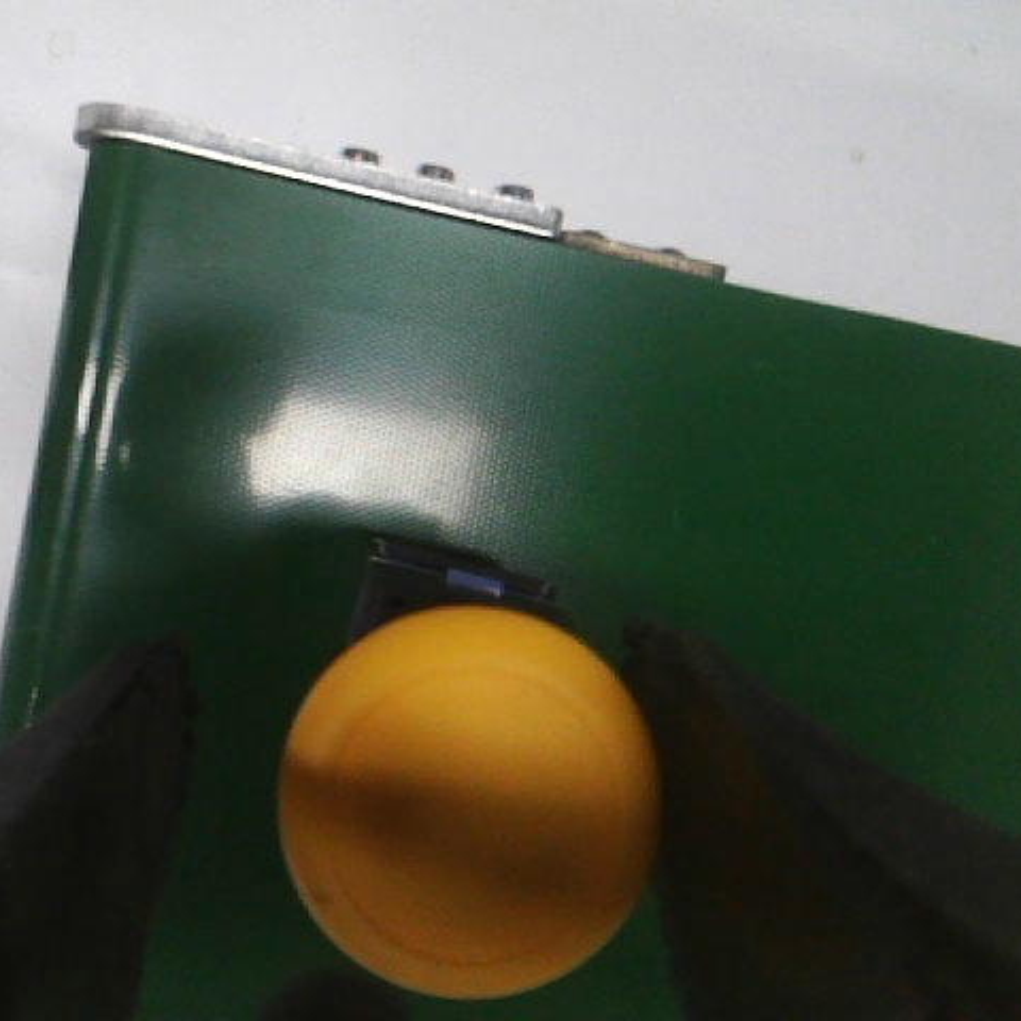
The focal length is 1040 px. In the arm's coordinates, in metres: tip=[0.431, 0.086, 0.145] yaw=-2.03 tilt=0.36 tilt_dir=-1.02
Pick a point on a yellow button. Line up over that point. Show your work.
Yellow button: at (471, 771)
Where the gripper would land: (400, 765)
Error right in the image: about 0.004 m
Error up in the image: about 0.004 m
Image right, in the arm's axes = (cos(yaw), sin(yaw)) = (cos(-2.03), sin(-2.03)) = (-0.443, -0.896)
Image up, in the arm's axes = (-sin(yaw), cos(yaw)) = (0.896, -0.443)
Move = error right * image right + error up * image up = 0.004 * (-0.443, -0.896) + 0.004 * (0.896, -0.443) = (0.002, -0.005) m
Goal = tip + move = (0.431, 0.086) + (0.002, -0.005) = (0.433, 0.081) m
Distance to move = sqrt(0.002^2 + (-0.005)^2) = 0.005 m
Lined up to begin with (within 0.02 m)? 0.005 < 0.02, so yes
